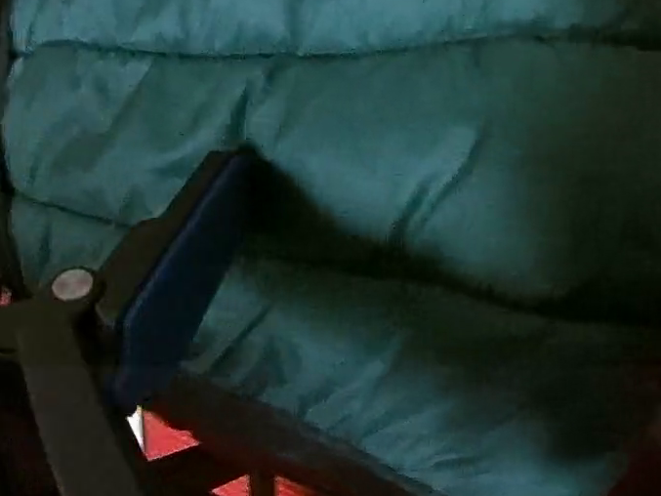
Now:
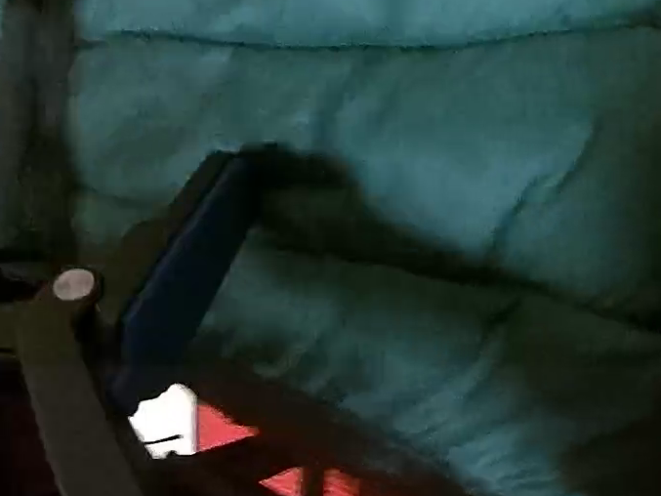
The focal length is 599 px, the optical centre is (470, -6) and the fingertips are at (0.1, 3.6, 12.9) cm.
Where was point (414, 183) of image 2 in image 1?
[319, 184]
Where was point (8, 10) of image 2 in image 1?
out of view
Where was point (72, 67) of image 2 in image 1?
[7, 76]
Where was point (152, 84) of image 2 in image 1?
[79, 93]
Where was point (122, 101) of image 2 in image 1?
[51, 109]
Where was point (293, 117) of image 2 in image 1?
[208, 123]
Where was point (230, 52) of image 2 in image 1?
[150, 61]
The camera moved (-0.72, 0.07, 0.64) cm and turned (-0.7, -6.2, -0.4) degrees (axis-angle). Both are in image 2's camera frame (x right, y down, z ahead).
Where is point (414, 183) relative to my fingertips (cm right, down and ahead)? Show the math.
In image 1: (319, 184)
Lens distortion: too large to triangulate
Estimated depth ≈ 9.9 cm
Right of the camera = (x - centre x) · depth / focal length = (414 - 470) · 9.9 / 599 = -0.9 cm
Down from the camera = (y - centre y) · depth / focal length = (183 - (-6)) · 9.9 / 599 = 3.1 cm
Offset = (right, down, depth) - fingertips = (-0.9, 3.1, 9.9) - (0.1, 3.6, 12.9) = (-1.0, -0.5, -3.0) cm
Is that point where the fingertips would close? maybe
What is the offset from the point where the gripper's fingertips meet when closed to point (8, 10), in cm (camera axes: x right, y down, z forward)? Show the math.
In image 1: out of view, so can't triangulate
Estimated depth ≈ 19.2 cm
Right of the camera ≈ -19.0 cm
Down from the camera ≈ 0.7 cm
Offset = (right, down, depth) - fingertips = (-19.0, 0.7, 19.2) - (0.1, 3.6, 12.9) = (-19.1, -2.9, 6.3) cm
Is that point where the fingertips would close? no
